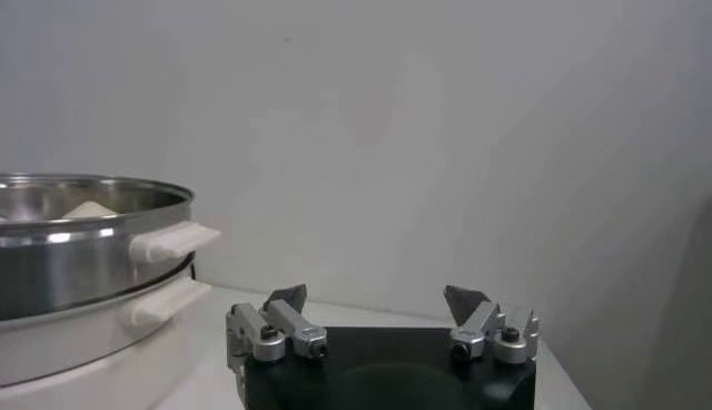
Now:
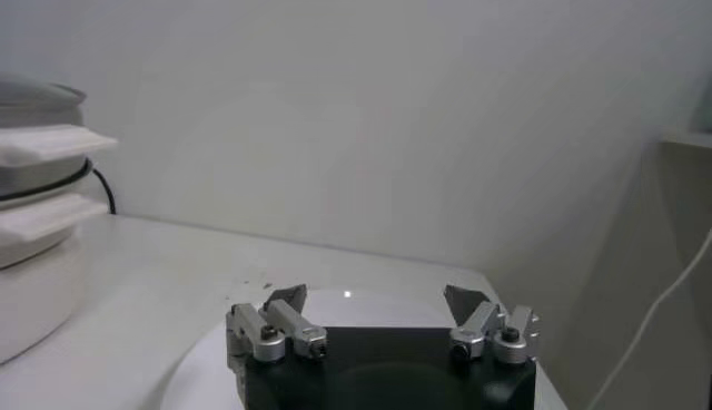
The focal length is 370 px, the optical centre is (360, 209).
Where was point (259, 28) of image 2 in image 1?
[323, 119]
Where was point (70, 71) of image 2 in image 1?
[167, 163]
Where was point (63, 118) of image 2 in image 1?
[182, 217]
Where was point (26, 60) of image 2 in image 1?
[134, 157]
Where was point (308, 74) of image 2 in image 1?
[366, 155]
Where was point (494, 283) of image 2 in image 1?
[555, 346]
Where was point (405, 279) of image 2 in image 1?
hidden
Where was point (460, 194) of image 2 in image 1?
[512, 258]
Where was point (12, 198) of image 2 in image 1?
[150, 285]
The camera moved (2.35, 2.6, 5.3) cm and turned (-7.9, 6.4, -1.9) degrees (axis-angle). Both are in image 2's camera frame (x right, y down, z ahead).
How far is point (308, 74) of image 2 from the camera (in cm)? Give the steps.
In image 1: (366, 155)
Lens distortion: small
Corrected for the turn = (366, 155) rotated by (7.9, -6.4, 1.9) degrees = (327, 101)
Parallax in y = 101 - 74 = 27 px
Pixels from centre = 101 - 209 = -108 px
Depth = (focal length · move down - pixels from centre · move ahead) / parallax = (370 · 2.6 - (-108) · 5.3) / 27 = (962 - (-572.4)) / 27 = 1534.4 / 27 = 56.8 cm
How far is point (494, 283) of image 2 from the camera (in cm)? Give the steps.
In image 1: (555, 346)
Lens distortion: small
Corrected for the turn = (555, 346) rotated by (7.9, -6.4, 1.9) degrees = (495, 290)
Parallax in y = 290 - 283 = 7 px, too small to triangulate
Estimated depth ≈ 65.8 cm
